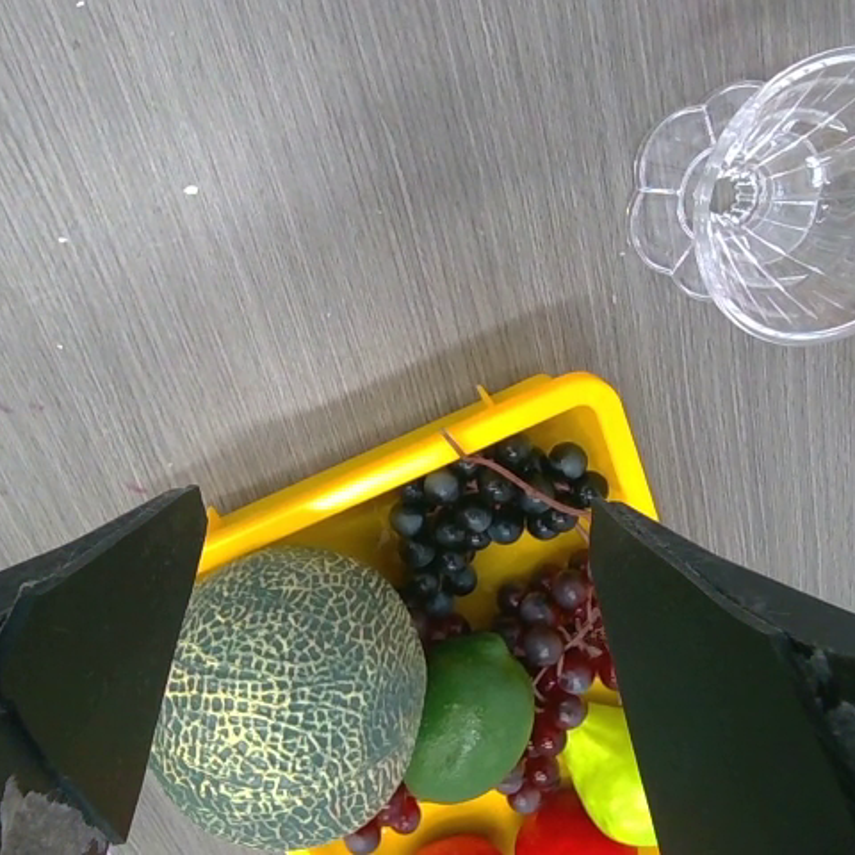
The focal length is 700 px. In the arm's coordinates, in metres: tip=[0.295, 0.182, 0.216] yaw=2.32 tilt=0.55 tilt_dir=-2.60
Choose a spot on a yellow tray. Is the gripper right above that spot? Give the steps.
Yellow tray: at (337, 508)
Spot straight below the gripper: (347, 326)
Offset right in the image: about -0.008 m
Offset up in the image: about -0.068 m
Image right, in the arm's axes = (cos(yaw), sin(yaw)) = (cos(2.32), sin(2.32)) = (-0.681, 0.732)
Image up, in the arm's axes = (-sin(yaw), cos(yaw)) = (-0.732, -0.681)
Move = offset right * image right + offset up * image up = -0.008 * (-0.681, 0.732) + (-0.068) * (-0.732, -0.681) = (0.055, 0.040) m
Goal = tip + move = (0.295, 0.182) + (0.055, 0.040) = (0.350, 0.222) m
Length of the move = sqrt(0.055^2 + 0.040^2) = 0.068 m
Lined up (within 0.02 m)? 0.068 >= 0.02, so no
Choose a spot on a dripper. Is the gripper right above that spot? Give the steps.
Dripper: at (800, 196)
Spot straight below the gripper: (347, 326)
Offset right in the image: about 0.203 m
Offset up in the image: about 0.063 m
Image right, in the arm's axes = (cos(yaw), sin(yaw)) = (cos(2.32), sin(2.32)) = (-0.681, 0.732)
Image up, in the arm's axes = (-sin(yaw), cos(yaw)) = (-0.732, -0.681)
Move = offset right * image right + offset up * image up = 0.203 * (-0.681, 0.732) + 0.063 * (-0.732, -0.681) = (-0.184, 0.106) m
Goal = tip + move = (0.295, 0.182) + (-0.184, 0.106) = (0.111, 0.288) m
Length of the move = sqrt((-0.184)^2 + 0.106^2) = 0.212 m
Lined up (within 0.02 m)? 0.212 >= 0.02, so no
